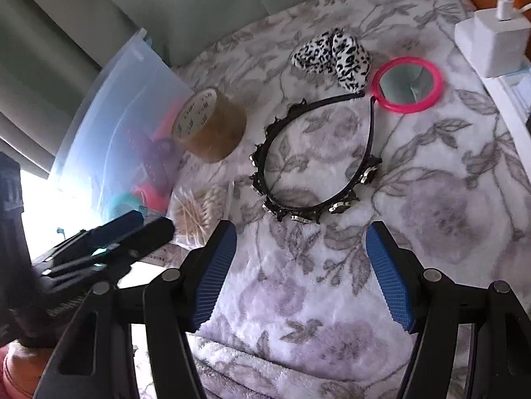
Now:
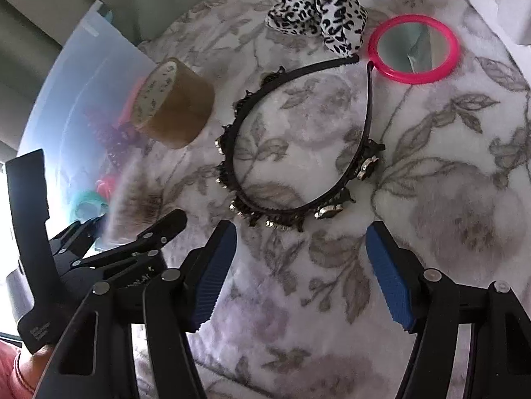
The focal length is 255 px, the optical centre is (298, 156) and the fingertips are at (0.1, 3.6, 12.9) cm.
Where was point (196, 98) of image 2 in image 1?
[230, 121]
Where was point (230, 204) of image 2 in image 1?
[262, 204]
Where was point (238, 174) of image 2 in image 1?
[268, 183]
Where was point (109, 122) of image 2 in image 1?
[147, 138]
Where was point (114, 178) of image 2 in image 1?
[149, 185]
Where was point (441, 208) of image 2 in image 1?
[424, 204]
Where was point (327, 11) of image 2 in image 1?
[341, 58]
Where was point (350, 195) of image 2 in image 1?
[356, 195]
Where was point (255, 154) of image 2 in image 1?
[282, 167]
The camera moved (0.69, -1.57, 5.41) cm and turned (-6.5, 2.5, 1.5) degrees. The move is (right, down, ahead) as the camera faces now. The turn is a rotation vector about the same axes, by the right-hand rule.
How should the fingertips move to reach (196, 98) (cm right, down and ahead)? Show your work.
Same point in image 1: (230, 121)
Lens distortion: too large to triangulate
Estimated depth: about 22.9 cm
Right of the camera: about -10.0 cm
Down from the camera: about -5.6 cm
From the fingertips = (right, down, depth) - fingertips = (-10.0, -5.6, 22.9) - (0.1, 3.6, 12.9) = (-10.1, -9.2, 10.0) cm
Between the fingers? no
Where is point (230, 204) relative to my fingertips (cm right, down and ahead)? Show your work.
Same point in image 1: (262, 204)
Lens distortion: small
Corrected for the turn = (262, 204) rotated by (6.5, -2.5, -1.5) degrees = (252, 176)
Disparity in y = 176 - 204 = -28 px
Pixels from centre = 176 - 156 = 20 px
Depth = (focal length * move down - pixels from centre * move ahead) / disparity = (255 * (-1.57) - 20 * 5.41) / (-28) = (-400.35 - 108.2) / (-28) = -508.55 / (-28) = 18.2 cm
Right of the camera: about -5.0 cm
Down from the camera: about 3.6 cm
From the fingertips = (right, down, depth) - fingertips = (-5.0, 3.6, 18.2) - (0.1, 3.6, 12.9) = (-5.1, 0.0, 5.3) cm
Between the fingers? no
